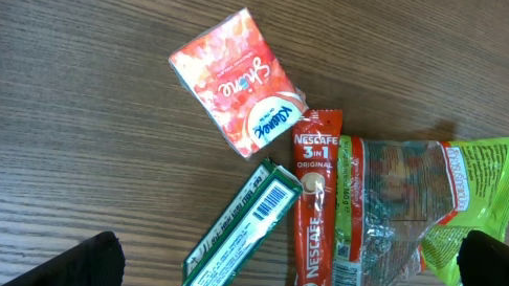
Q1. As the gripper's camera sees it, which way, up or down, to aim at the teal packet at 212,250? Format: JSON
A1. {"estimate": "down"}

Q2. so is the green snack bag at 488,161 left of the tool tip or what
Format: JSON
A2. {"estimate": false}

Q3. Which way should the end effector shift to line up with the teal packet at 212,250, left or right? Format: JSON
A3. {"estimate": "left"}

